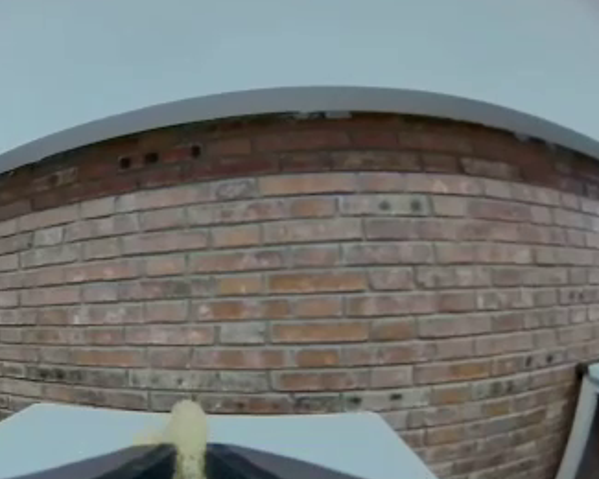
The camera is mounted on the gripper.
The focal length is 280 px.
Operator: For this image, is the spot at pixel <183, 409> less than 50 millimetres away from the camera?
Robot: no
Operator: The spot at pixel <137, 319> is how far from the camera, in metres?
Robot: approx. 0.573 metres
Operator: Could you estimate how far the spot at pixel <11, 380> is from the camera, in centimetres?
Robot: approx. 45.8 centimetres
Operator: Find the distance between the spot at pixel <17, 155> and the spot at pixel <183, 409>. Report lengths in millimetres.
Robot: approx. 843 millimetres
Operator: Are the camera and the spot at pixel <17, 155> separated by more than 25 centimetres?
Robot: yes
